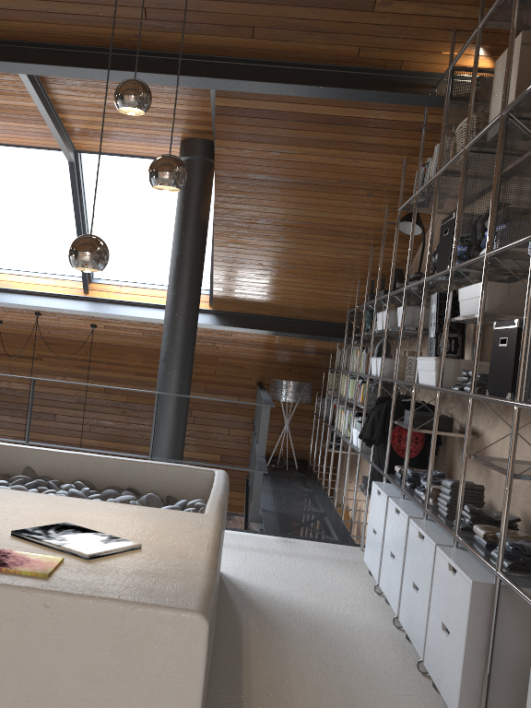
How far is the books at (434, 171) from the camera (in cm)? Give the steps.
Edge pixels: (437, 150), (429, 192)
Physical size ≈ 25.9 cm
Apparent size = √((437 − 429)² + (192 − 150)²) = 43 px
Focal length ≈ 820 px
Depth = focal length × physical size / apparent size = 820 × 25.9 / 43 = 493.9 cm
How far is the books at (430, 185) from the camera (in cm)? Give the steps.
Edge pixels: (435, 161), (425, 203)
Physical size ≈ 27.5 cm
Apparent size = √((435 − 425)² + (203 − 161)²) = 43 px
Depth = focal length × physical size / apparent size = 820 × 27.5 / 43 = 524.4 cm
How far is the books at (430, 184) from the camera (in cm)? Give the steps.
Edge pixels: (432, 161), (426, 202)
Physical size ≈ 26.1 cm
Apparent size = √((432 − 426)² + (202 − 161)²) = 41 px
Depth = focal length × physical size / apparent size = 820 × 26.1 / 41 = 522.0 cm
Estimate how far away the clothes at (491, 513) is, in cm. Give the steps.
Edge pixels: (463, 507), (520, 521)
Physical size ≈ 25.2 cm
Apparent size = √((520 − 463)² + (521 − 507)²) = 59 px
Depth = focal length × physical size / apparent size = 820 × 25.2 / 59 = 350.2 cm
